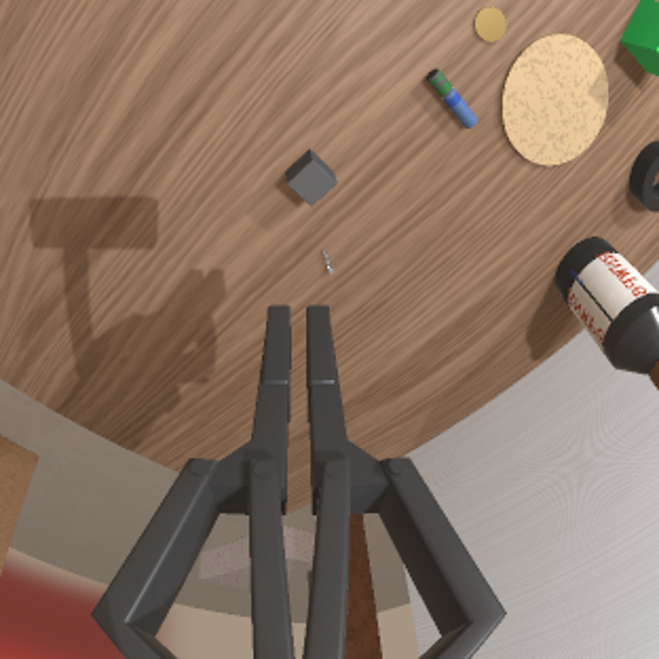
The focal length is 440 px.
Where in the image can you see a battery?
(453, 98)

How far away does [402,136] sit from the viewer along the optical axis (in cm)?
25.7

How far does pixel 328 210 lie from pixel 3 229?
0.250 m

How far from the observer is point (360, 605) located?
50.13 inches

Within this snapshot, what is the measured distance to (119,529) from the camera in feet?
7.779

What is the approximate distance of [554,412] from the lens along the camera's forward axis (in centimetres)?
66.5

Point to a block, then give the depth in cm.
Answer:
(311,178), 24.8 cm

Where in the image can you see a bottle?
[622, 311]

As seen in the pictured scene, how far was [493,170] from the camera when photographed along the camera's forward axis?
0.920ft

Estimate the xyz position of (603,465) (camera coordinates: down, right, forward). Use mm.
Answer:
(224, 405, 559)

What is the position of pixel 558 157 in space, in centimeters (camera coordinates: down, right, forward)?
(-11.6, 17.1, 27.5)

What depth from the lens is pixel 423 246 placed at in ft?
1.039

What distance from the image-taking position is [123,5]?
17.9cm

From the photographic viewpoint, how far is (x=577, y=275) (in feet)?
1.067

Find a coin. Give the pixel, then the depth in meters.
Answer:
(491, 24), 0.209 meters

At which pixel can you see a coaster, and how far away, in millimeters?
(554, 100), 245 millimeters

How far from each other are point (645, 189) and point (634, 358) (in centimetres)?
13.7
